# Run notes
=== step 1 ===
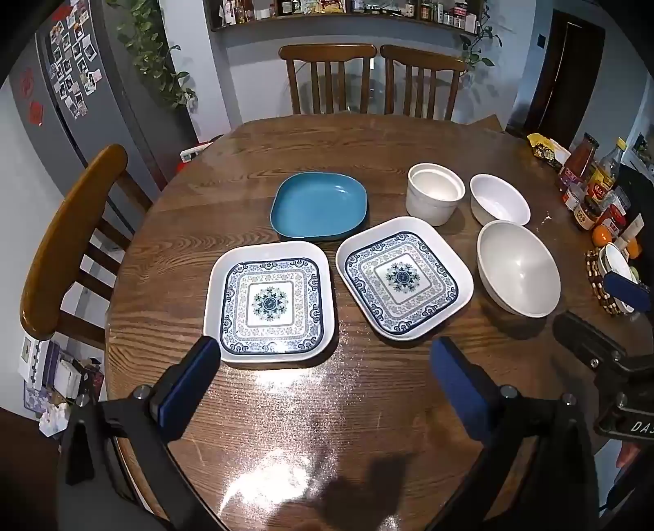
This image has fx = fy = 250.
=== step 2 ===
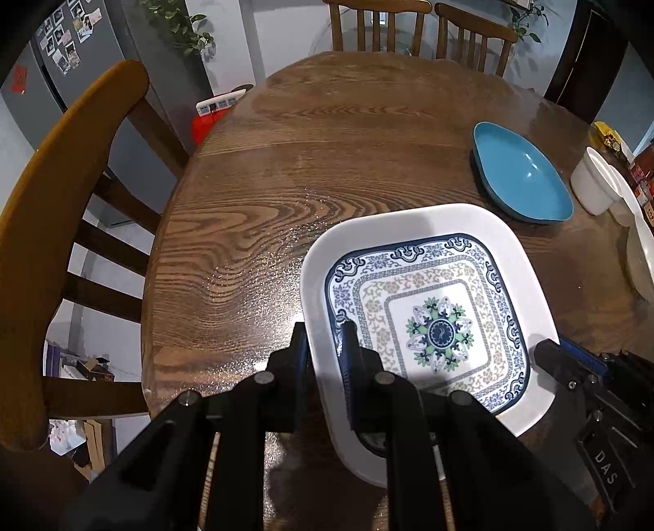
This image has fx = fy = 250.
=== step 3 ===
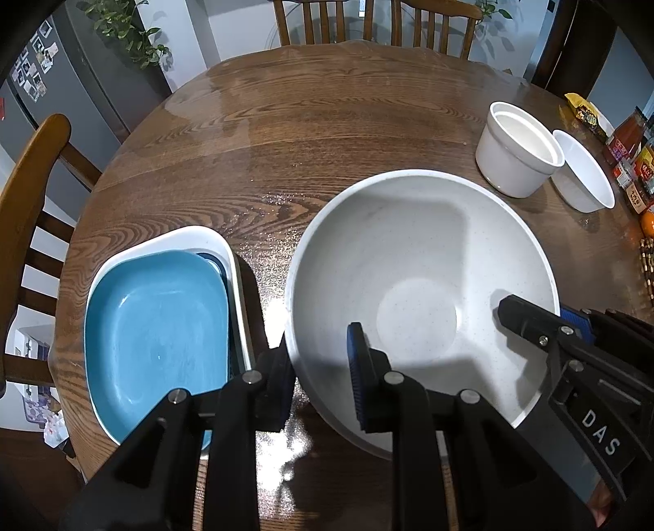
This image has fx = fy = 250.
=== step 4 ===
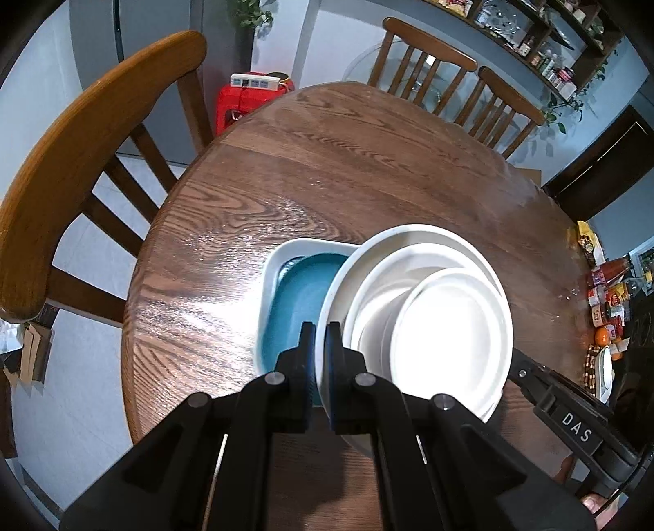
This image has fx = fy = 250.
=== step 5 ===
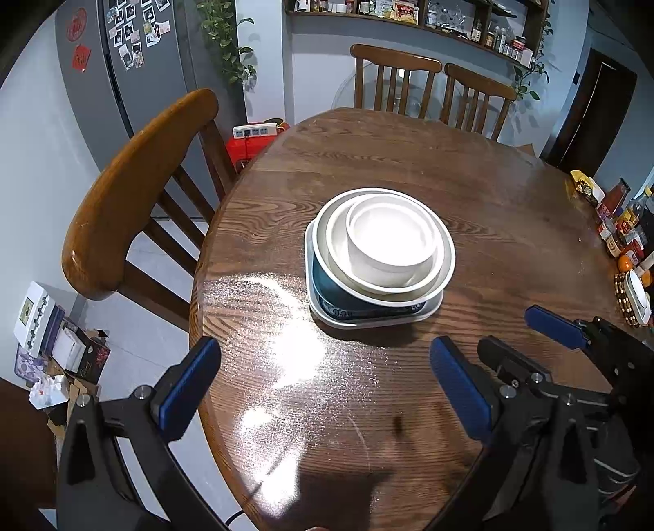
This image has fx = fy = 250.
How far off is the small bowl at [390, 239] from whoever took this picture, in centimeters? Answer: 21.8 centimetres
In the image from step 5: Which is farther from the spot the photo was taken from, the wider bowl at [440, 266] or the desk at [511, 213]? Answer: the desk
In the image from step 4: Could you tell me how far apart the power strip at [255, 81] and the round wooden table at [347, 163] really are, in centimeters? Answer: 84.7 centimetres
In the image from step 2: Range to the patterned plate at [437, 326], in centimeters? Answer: 12.9 centimetres
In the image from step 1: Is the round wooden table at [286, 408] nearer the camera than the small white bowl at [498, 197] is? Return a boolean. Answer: true
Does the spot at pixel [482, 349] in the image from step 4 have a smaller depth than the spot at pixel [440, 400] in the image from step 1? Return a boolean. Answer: true
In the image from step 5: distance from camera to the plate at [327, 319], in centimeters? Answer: 22.7 centimetres
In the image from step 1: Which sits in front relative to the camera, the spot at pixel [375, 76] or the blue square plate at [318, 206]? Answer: the blue square plate at [318, 206]
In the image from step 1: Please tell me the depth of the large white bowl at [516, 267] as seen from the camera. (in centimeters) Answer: 28.6 centimetres
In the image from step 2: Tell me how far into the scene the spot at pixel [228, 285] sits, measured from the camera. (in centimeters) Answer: 16.5 centimetres
